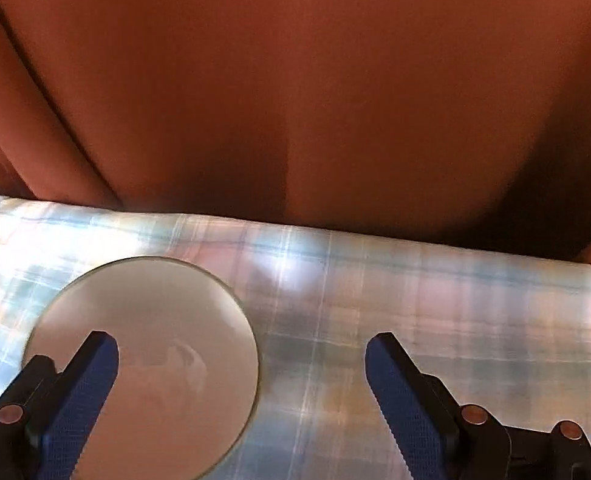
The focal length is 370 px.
I'd like to know which is nearer the camera: the spot at pixel (432, 25) or the spot at pixel (421, 273). spot at pixel (432, 25)
I'd like to know which is nearer the camera: the spot at pixel (392, 409) or the spot at pixel (505, 129). spot at pixel (392, 409)
I'd like to know which is nearer the camera: the spot at pixel (118, 155) or the spot at pixel (59, 466). spot at pixel (59, 466)
What's the depth to the spot at pixel (51, 387) in inches? 2.8
The spot at pixel (432, 25) to the spot at pixel (392, 409), how far in inches? 6.5
I need the actual distance from the spot at pixel (505, 129) to the spot at pixel (118, 155), not the on-screen one. In inches, please. 10.7
